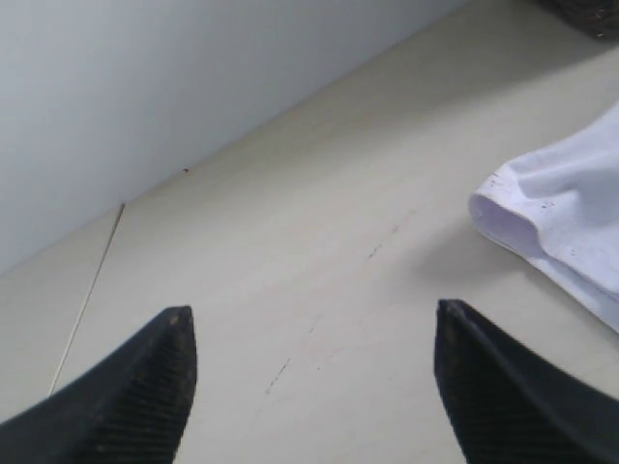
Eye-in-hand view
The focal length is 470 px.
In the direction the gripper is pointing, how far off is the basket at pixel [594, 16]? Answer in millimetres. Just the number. 346
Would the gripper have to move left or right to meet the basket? right
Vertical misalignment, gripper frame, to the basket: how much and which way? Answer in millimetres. up: 83
